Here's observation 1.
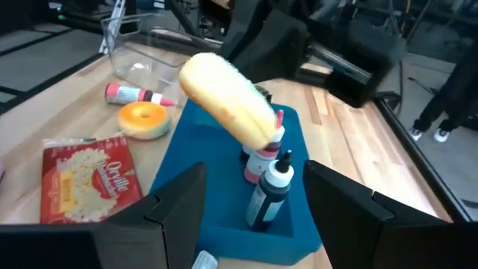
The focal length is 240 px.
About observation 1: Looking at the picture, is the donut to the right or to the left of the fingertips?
Left.

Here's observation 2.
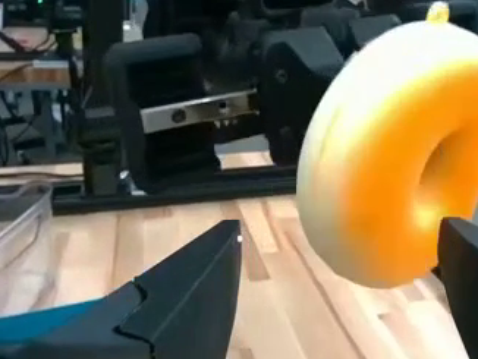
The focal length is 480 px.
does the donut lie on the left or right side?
Right.

